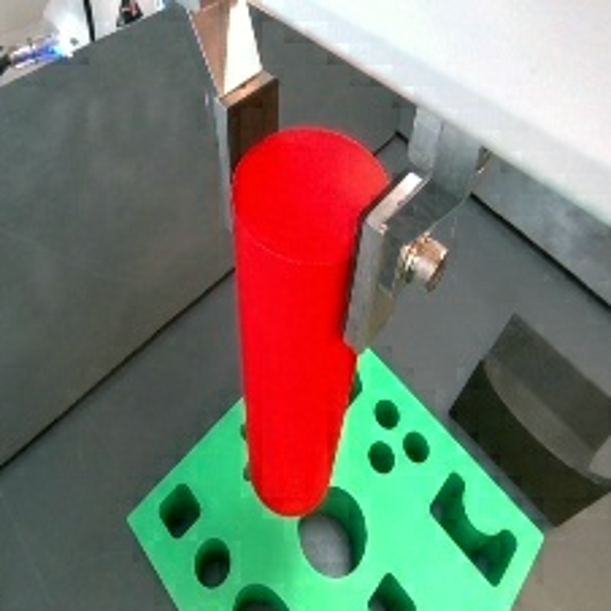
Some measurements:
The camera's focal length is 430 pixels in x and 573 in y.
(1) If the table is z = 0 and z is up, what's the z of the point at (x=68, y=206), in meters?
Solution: 0.101
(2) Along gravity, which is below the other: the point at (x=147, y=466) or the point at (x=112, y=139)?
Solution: point at (x=147, y=466)
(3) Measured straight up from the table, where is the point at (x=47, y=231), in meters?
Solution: 0.097
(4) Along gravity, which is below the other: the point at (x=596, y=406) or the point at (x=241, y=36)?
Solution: point at (x=596, y=406)
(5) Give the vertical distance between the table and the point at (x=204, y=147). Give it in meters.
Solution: 0.086
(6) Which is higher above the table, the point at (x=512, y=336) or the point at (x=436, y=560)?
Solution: point at (x=436, y=560)
